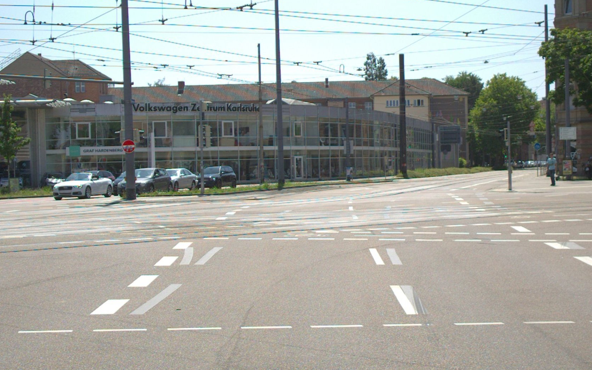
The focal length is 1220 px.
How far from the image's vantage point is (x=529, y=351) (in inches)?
410

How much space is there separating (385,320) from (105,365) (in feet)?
12.4

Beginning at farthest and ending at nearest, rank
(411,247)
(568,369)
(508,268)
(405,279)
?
1. (411,247)
2. (508,268)
3. (405,279)
4. (568,369)

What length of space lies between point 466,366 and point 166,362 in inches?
93.6

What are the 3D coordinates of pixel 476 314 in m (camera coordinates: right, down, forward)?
(1.92, 1.37, 12.99)

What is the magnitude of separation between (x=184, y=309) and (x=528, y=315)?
146 inches

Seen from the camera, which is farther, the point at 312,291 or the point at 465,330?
the point at 312,291

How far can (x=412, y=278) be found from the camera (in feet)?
55.5

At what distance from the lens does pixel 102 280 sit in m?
16.7

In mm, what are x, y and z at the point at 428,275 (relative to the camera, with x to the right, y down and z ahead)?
(1885, 1279, 17352)

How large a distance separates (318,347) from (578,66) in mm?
67326

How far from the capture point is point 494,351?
10349 millimetres

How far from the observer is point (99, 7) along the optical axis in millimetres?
29681

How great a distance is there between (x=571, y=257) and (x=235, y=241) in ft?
21.7

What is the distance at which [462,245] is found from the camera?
2259 centimetres

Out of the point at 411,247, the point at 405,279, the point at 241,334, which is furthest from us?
the point at 411,247

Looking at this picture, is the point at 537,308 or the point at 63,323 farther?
the point at 537,308

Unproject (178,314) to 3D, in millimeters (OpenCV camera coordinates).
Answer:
(-1252, 1371, 12972)

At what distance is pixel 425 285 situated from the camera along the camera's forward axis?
625 inches

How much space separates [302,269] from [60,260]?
13.2ft

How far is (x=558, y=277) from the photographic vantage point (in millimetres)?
17104

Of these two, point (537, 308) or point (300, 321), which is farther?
point (537, 308)

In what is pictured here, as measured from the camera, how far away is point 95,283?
16.2 meters
